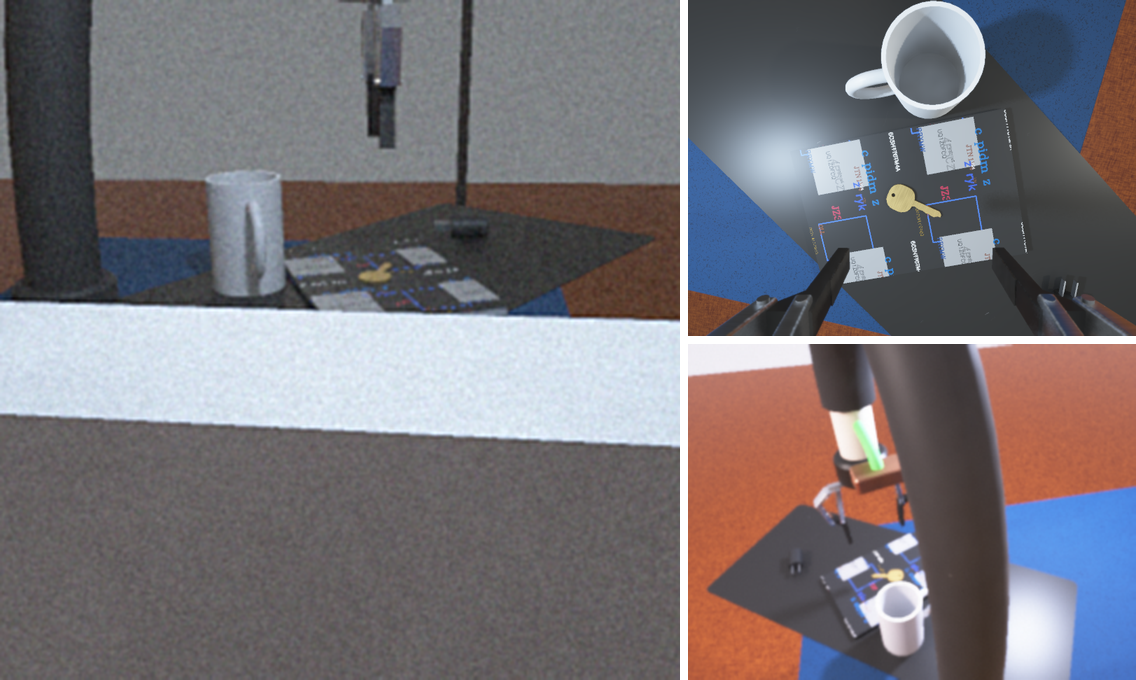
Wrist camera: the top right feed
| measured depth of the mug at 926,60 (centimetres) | 26.1 |
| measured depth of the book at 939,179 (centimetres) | 27.0 |
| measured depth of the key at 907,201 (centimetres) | 27.1 |
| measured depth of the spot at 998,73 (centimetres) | 26.3 |
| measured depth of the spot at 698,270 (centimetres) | 30.5 |
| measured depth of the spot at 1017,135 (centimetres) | 27.0 |
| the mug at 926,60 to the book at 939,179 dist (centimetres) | 11.9 |
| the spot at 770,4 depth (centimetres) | 26.4 |
